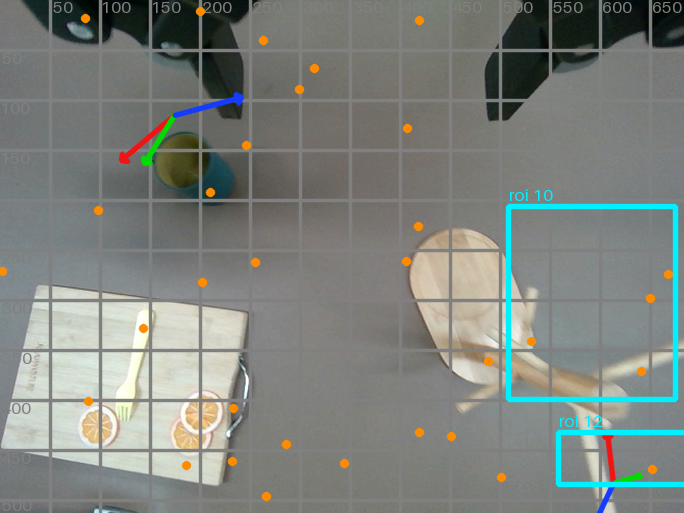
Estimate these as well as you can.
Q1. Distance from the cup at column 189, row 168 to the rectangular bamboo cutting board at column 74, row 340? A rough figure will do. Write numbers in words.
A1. thirty-one centimetres

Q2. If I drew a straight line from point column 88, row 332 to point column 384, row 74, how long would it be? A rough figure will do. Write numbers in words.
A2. sixty centimetres

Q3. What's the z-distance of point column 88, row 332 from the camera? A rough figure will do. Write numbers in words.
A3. sixty-one centimetres

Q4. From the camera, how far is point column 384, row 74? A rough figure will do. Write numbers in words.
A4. sixty-five centimetres

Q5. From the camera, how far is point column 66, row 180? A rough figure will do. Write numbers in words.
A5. sixty-six centimetres

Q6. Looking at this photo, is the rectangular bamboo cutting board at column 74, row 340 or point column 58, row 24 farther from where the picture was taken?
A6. the rectangular bamboo cutting board at column 74, row 340

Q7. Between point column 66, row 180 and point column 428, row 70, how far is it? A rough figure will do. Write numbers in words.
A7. sixty centimetres

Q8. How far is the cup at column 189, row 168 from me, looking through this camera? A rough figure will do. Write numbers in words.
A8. sixty-one centimetres

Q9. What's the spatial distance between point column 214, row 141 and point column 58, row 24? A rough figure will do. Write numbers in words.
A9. fifty-nine centimetres

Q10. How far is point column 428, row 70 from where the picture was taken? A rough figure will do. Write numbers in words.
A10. sixty-four centimetres

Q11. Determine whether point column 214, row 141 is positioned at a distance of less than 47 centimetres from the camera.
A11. no

